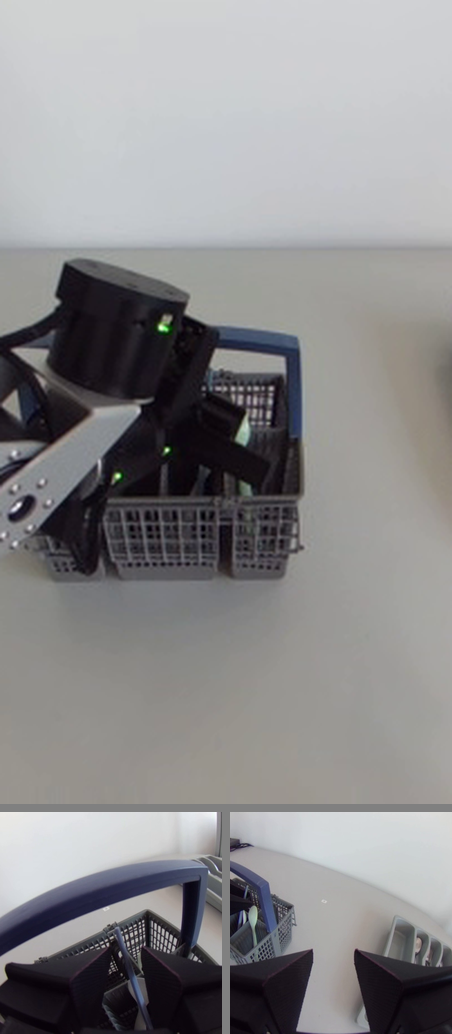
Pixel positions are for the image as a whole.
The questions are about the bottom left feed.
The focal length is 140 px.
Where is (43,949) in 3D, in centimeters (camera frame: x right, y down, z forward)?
(-18.1, 7.3, 33.6)

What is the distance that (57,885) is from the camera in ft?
1.88

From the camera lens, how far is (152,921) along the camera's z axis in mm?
182

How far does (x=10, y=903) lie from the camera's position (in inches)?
20.23

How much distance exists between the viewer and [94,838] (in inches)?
20.58

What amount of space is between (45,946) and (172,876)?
0.36m

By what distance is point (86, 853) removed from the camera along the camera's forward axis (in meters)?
0.55

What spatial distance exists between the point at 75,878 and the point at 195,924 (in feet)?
1.89

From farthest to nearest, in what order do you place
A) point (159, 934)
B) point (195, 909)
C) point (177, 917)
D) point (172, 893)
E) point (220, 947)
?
point (172, 893)
point (177, 917)
point (220, 947)
point (159, 934)
point (195, 909)

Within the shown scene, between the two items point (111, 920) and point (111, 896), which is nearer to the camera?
point (111, 896)

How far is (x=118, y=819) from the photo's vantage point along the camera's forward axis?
50.1cm

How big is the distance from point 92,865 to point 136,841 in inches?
9.92

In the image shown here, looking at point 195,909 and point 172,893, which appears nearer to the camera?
point 195,909

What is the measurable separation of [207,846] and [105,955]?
122.6 cm

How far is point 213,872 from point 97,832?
0.52 metres

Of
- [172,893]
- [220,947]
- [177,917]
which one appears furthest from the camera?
[172,893]

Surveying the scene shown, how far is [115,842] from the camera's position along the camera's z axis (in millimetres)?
569

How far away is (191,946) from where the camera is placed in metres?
0.13

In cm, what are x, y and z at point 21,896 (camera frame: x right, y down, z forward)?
(-40.4, -10.7, 52.4)

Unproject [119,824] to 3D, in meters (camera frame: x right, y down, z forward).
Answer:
(0.027, -0.443, 0.519)

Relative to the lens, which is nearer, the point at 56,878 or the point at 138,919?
the point at 138,919

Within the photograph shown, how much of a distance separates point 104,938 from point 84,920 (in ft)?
0.76

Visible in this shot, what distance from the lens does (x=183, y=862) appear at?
6.8cm
